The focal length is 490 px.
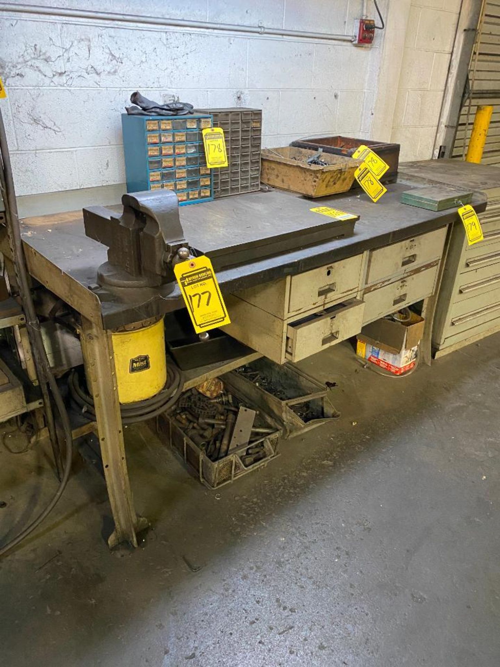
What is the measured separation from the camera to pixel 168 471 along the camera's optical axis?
1.91m

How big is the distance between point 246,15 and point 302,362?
1638 mm

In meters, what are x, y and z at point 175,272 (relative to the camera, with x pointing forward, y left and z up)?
(1.11, 0.17, 0.14)

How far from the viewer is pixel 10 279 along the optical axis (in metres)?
1.64

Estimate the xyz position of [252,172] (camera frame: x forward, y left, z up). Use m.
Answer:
(2.03, -0.01, 0.66)

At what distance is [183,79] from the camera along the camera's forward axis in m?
2.03

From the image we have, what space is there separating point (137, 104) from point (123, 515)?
1.43 m

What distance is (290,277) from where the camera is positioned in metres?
1.54

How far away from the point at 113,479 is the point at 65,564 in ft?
1.08

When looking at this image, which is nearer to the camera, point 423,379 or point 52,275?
point 52,275

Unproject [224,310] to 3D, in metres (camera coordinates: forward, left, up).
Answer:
(1.21, 0.06, 0.06)

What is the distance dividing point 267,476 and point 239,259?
3.03 ft

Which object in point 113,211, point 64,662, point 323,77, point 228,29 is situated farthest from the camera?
point 323,77

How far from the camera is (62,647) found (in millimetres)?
1312

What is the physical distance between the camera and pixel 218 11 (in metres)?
2.02

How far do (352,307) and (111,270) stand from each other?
0.94 meters

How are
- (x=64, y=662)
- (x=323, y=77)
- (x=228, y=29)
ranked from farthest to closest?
(x=323, y=77) → (x=228, y=29) → (x=64, y=662)

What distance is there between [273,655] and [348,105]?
2535 mm

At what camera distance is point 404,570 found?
156 cm

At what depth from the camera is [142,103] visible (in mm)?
1803

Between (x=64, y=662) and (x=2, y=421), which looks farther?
(x=2, y=421)

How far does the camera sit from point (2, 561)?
1535 millimetres

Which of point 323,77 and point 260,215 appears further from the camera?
point 323,77
